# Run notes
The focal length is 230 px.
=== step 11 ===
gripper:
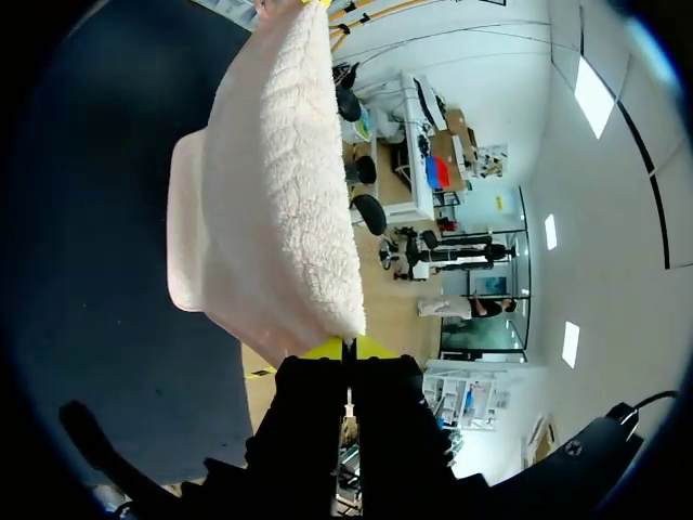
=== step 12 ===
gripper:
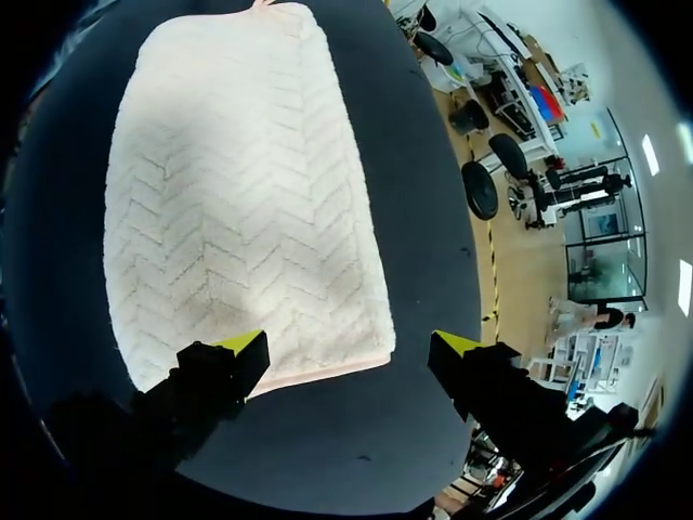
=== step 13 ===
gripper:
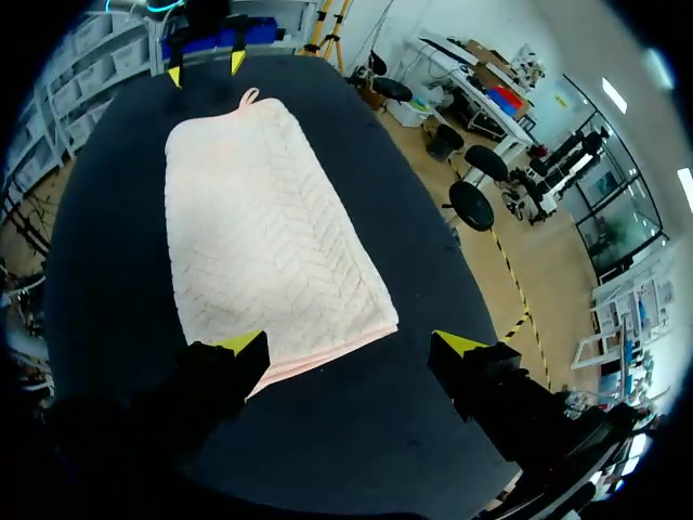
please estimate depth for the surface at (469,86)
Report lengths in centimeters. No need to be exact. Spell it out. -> One hundred fifteen centimetres
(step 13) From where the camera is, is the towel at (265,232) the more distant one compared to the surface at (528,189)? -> No
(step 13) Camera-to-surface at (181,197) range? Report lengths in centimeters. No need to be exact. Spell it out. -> Twenty centimetres
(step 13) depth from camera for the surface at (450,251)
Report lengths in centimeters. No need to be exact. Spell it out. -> Thirty-one centimetres
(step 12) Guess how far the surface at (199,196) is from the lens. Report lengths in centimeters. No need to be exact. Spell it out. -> Thirteen centimetres
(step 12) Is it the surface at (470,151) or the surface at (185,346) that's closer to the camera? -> The surface at (185,346)
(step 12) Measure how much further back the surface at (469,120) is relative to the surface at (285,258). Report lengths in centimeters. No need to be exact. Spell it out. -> One hundred seventeen centimetres
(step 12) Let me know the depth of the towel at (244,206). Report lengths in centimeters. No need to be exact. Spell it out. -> Fourteen centimetres
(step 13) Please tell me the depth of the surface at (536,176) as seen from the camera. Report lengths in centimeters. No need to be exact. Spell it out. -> One hundred seventy-five centimetres
